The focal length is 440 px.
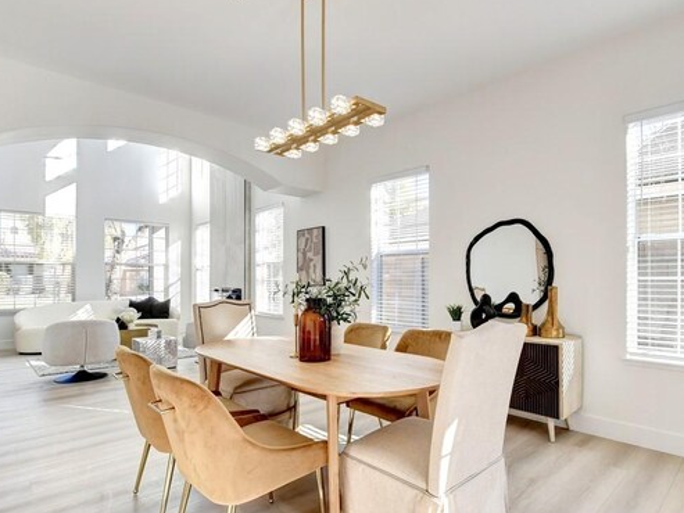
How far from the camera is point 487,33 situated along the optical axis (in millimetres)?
3027

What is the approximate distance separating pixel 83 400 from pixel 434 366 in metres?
3.86

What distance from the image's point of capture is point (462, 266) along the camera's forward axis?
3.98 metres

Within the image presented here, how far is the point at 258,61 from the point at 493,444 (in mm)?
3183

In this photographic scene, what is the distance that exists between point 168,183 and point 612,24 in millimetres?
8337

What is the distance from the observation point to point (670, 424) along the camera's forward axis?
2.70m

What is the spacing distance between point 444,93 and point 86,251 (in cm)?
697

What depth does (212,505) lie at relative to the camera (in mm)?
2349

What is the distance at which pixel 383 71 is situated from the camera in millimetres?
3648

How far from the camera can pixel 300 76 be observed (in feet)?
12.5

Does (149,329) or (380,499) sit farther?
(149,329)

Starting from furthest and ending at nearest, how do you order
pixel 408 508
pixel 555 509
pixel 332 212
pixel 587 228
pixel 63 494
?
1. pixel 332 212
2. pixel 587 228
3. pixel 63 494
4. pixel 555 509
5. pixel 408 508

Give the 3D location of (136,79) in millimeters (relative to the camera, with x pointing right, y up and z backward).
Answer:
(-1717, 1492, -3907)

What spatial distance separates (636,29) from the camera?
293 centimetres

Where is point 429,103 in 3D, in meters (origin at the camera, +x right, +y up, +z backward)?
(0.87, 1.50, -4.27)

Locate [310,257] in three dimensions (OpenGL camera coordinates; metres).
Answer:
(-0.39, -0.01, -5.72)

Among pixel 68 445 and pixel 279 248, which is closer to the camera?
pixel 68 445

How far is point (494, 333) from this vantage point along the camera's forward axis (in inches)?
62.7

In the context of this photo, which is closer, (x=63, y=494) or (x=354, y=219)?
(x=63, y=494)

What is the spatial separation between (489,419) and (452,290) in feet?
7.96

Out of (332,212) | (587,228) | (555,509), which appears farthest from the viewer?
(332,212)

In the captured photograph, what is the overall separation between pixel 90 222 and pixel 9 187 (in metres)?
1.22

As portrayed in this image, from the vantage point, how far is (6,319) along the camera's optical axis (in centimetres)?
761
